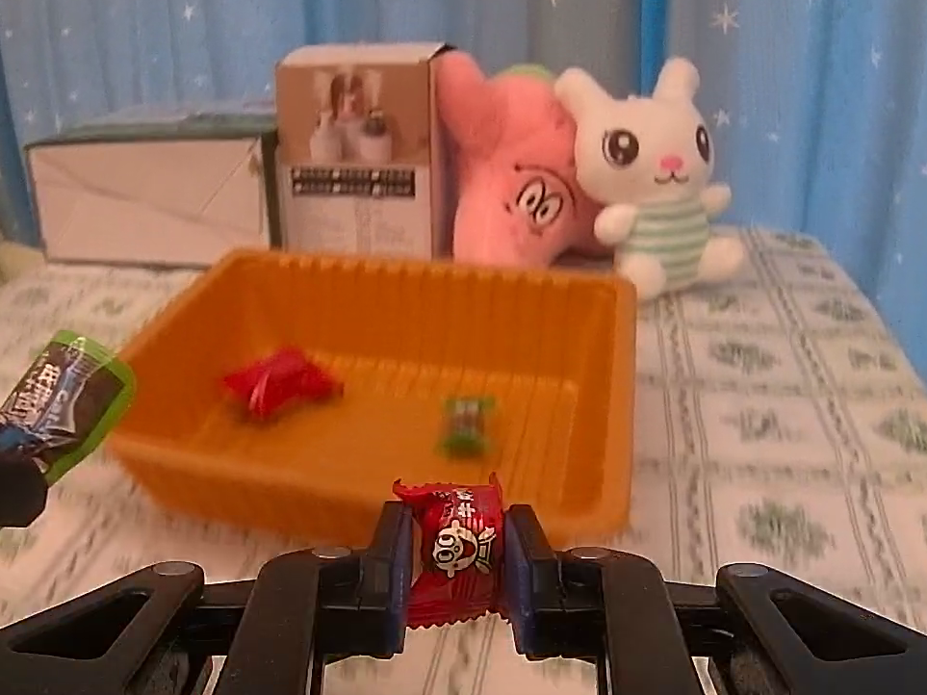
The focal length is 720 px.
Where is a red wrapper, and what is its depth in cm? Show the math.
Position in the image: (460, 519)
Edge pixels: (447, 485), (461, 620)
Span in pixels = sqrt((461 - 447)^2 + (620 - 485)^2) = 136 px
Real span ≈ 2.7 cm
Depth = focal length * real span / span in pixels = 720 * 2.7 / 136 = 14.3 cm
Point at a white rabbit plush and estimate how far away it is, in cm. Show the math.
Position in the image: (642, 150)
Edge pixels: (630, 98), (681, 287)
Span in pixels = sqrt((681 - 630)^2 + (287 - 98)^2) = 196 px
Real span ≈ 15.5 cm
Depth = focal length * real span / span in pixels = 720 * 15.5 / 196 = 56.9 cm
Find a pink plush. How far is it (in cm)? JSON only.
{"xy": [525, 211], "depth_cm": 57.0}
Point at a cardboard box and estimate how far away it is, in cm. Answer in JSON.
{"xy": [364, 176], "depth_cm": 59.1}
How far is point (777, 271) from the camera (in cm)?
61.8
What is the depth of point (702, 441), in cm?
40.2
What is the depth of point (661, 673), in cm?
6.5
